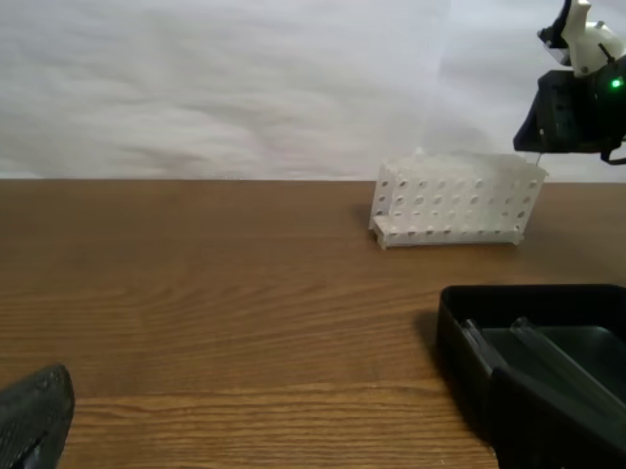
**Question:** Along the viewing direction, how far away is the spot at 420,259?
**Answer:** Estimated at 47.9 centimeters.

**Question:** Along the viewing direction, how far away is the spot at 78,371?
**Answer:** Estimated at 29.6 centimeters.

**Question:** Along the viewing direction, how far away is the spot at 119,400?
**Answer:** Estimated at 28.0 centimeters.

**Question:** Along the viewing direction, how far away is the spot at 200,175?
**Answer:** Estimated at 61.1 centimeters.

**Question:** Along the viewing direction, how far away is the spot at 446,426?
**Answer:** Estimated at 29.4 centimeters.

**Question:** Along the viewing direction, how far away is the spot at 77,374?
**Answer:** Estimated at 29.4 centimeters.

